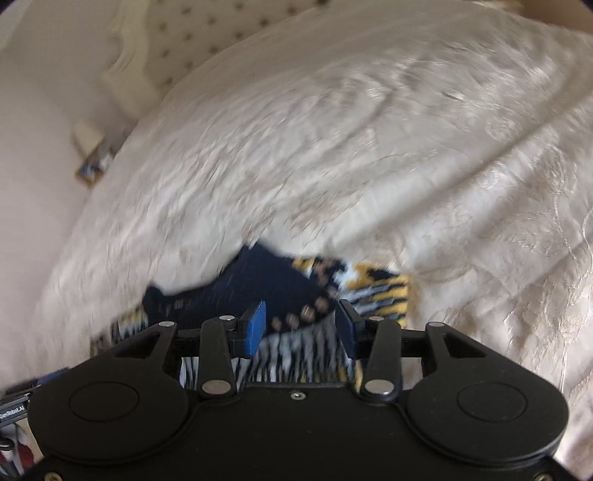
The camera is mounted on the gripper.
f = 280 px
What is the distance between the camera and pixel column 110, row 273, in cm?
44.8 centimetres
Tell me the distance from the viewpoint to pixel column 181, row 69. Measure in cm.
122.8 centimetres
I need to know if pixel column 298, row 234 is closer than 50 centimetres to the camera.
Yes
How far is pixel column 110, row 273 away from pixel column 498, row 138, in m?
0.659 metres
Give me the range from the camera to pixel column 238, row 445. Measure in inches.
1.6 inches
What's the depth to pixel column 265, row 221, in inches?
12.7 inches
